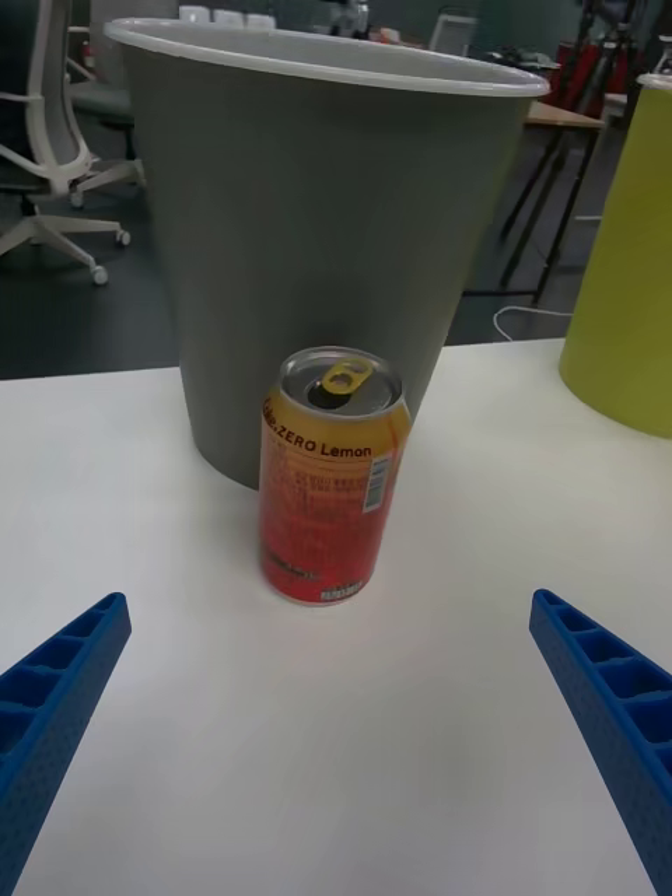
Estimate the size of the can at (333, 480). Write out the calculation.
Actual size ≈ 12.9 cm
Opposite edges: (328, 603), (339, 347)
Size in pixels = √((339 − 328)² + (603 − 347)²) = 256 px
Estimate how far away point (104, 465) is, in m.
0.351
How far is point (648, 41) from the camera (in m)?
2.445
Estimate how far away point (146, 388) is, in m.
0.421
